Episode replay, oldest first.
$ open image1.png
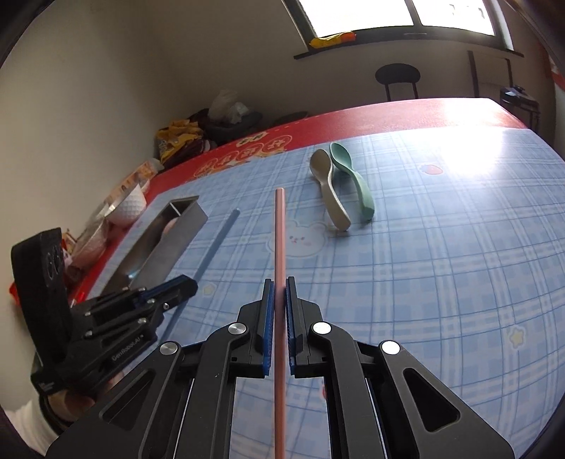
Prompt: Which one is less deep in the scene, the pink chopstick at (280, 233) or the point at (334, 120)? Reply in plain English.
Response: Looking at the pink chopstick at (280, 233) and the point at (334, 120), what sits nearer the lens is the pink chopstick at (280, 233).

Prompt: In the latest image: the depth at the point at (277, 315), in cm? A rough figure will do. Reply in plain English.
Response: The picture puts the point at (277, 315) at a depth of 11 centimeters.

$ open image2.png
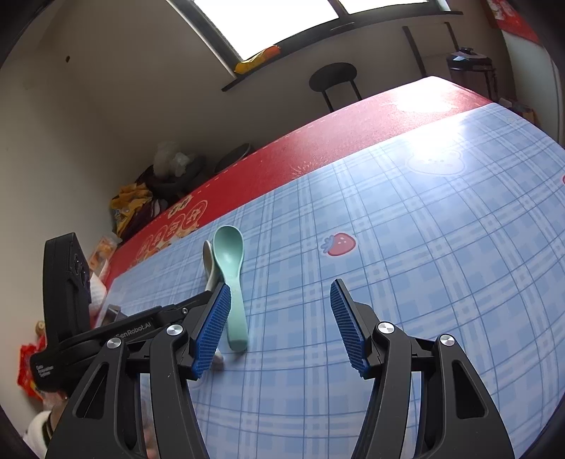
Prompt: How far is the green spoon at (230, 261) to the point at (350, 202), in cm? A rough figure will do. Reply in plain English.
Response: Measured in 3D, the distance from the green spoon at (230, 261) to the point at (350, 202) is 14 centimeters.

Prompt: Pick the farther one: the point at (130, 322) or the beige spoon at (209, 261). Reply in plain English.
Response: Of the point at (130, 322) and the beige spoon at (209, 261), the one farther from the camera is the beige spoon at (209, 261).

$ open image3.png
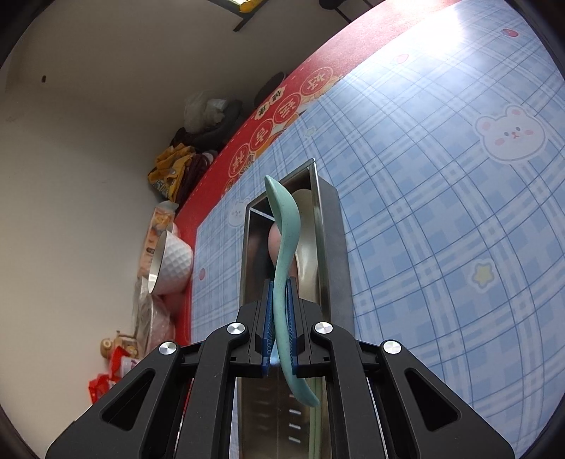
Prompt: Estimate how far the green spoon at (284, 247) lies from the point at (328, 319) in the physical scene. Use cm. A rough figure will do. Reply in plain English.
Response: The straight-line distance between the point at (328, 319) and the green spoon at (284, 247) is 5 centimeters.

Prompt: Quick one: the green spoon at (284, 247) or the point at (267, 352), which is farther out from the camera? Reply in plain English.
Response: Of the point at (267, 352) and the green spoon at (284, 247), the one sitting further away is the green spoon at (284, 247).

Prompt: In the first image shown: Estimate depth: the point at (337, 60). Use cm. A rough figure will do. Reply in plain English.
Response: The point at (337, 60) lies at roughly 85 centimeters from the camera.

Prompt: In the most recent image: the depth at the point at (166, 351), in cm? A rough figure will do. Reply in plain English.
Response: From where the picture was taken, the point at (166, 351) is about 6 centimeters away.

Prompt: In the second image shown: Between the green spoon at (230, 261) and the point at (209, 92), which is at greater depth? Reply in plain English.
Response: Between the point at (209, 92) and the green spoon at (230, 261), the one that lies farther from the camera is the point at (209, 92).

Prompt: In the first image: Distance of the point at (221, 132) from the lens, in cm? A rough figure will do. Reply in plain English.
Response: The picture puts the point at (221, 132) at a depth of 101 centimeters.

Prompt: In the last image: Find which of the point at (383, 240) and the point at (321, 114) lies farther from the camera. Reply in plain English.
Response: Comparing how far the point at (383, 240) and the point at (321, 114) are from the camera, the farther is the point at (321, 114).

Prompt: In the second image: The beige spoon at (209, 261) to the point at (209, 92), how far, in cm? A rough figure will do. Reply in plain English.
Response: The point at (209, 92) lies at a distance from the beige spoon at (209, 261) of about 109 centimeters.

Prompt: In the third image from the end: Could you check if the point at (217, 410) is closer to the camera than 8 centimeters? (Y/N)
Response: Y

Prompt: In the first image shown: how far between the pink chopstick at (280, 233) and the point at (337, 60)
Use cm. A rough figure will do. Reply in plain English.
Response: As the crow flies, the pink chopstick at (280, 233) to the point at (337, 60) is 121 centimeters.

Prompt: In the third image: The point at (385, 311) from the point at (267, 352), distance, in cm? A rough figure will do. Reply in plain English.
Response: The point at (385, 311) and the point at (267, 352) are 9 centimeters apart.

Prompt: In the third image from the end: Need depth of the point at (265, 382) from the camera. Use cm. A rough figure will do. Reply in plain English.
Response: The scene depth at the point at (265, 382) is 13 centimeters.

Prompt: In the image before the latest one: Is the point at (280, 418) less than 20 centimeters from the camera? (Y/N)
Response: Y

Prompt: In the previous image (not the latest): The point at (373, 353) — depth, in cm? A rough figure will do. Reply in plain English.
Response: The camera sees the point at (373, 353) at a depth of 6 centimeters.

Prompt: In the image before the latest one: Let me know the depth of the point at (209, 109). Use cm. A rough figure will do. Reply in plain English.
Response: The range from the camera to the point at (209, 109) is 101 centimeters.

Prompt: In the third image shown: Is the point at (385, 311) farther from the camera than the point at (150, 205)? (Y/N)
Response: N

